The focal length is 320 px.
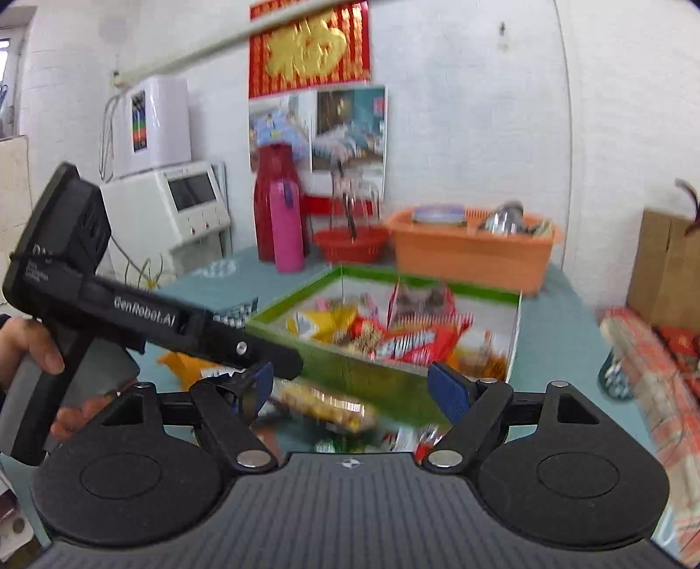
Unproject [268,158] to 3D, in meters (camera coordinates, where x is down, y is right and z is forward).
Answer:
(-0.272, -0.178, 0.647)

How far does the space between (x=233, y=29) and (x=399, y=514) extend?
0.990m

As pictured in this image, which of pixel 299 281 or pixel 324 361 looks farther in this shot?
pixel 299 281

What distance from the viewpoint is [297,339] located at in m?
0.288

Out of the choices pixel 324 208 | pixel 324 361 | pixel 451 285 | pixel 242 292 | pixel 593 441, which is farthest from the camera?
pixel 324 208

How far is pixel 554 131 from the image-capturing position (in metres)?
0.532

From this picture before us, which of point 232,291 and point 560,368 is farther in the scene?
point 232,291

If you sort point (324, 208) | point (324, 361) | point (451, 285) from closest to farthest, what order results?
point (324, 361)
point (451, 285)
point (324, 208)

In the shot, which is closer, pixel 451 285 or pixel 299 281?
pixel 451 285

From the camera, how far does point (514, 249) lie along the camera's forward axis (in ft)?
1.416

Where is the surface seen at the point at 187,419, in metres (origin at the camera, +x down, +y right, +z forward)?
(0.037, -0.046, 0.078)

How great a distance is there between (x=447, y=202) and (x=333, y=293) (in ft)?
1.222

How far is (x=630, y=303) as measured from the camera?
558 millimetres

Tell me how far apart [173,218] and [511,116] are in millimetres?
801

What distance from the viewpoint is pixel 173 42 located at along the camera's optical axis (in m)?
0.727

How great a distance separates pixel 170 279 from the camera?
760 mm

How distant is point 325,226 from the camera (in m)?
0.780

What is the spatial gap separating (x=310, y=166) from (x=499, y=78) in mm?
476

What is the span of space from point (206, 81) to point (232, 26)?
7.32 inches

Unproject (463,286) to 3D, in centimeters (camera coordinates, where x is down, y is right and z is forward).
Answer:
(0.1, 13.9, 39.1)

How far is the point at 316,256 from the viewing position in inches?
29.26

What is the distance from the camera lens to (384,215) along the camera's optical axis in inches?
28.66

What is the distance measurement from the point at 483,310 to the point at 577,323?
16.4cm
